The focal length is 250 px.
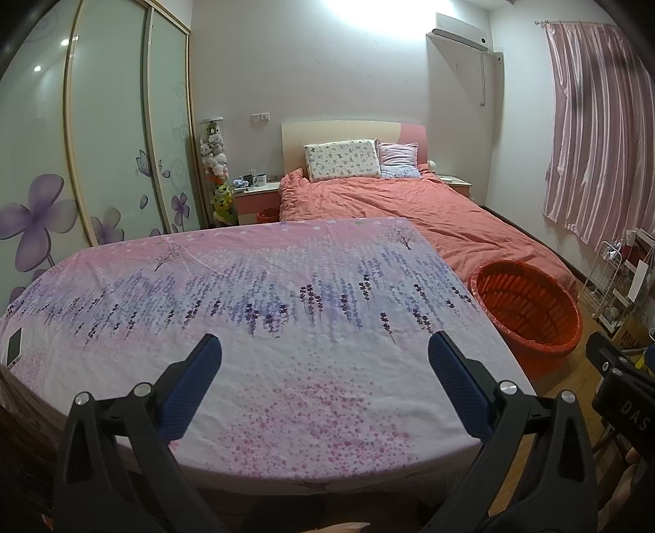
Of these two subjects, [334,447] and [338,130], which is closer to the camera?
[334,447]

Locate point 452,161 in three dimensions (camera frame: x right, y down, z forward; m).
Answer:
(1.458, -1.220, 2.457)

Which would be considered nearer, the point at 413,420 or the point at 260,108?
the point at 413,420

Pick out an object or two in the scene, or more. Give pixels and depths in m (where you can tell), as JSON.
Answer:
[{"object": "floral tablecloth", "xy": [266, 295], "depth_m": 0.387}, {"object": "phone", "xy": [14, 347]}, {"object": "basket", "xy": [528, 303], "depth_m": 0.452}]

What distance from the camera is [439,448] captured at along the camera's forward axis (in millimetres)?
174

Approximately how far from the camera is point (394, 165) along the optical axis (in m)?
2.153

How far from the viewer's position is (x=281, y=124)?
6.717ft

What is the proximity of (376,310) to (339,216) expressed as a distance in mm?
1069

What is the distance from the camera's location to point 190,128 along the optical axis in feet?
6.006

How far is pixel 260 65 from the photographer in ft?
5.584

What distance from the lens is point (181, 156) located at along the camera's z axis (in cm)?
174.2

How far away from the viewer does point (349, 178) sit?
2.051 m

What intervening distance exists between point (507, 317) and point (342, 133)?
2129mm

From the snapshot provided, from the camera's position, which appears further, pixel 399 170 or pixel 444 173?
pixel 444 173

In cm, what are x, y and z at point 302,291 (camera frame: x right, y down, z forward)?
(-3.7, 3.7, 39.3)

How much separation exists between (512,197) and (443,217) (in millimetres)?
1862

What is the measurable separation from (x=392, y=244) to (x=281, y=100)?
2.124 m

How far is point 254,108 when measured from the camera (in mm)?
1925
